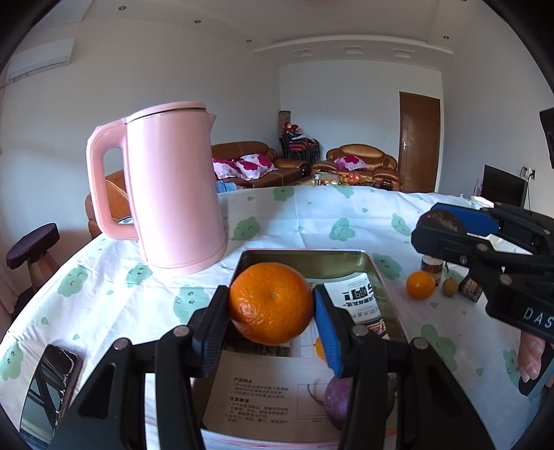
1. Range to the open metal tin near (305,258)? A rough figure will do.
Maybe 25cm.
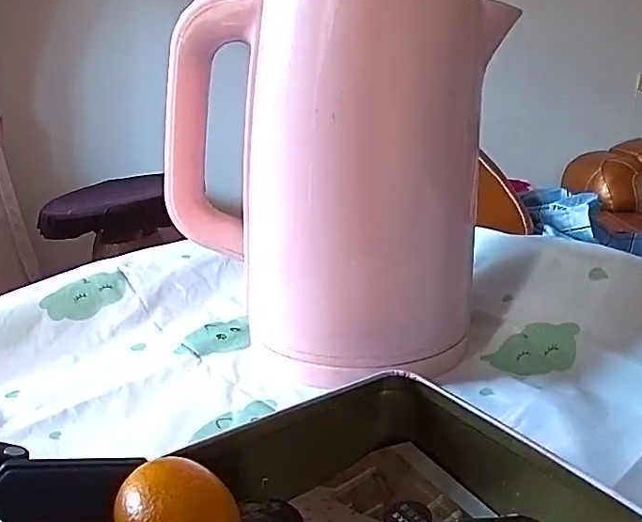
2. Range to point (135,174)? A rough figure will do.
Maybe 233cm.
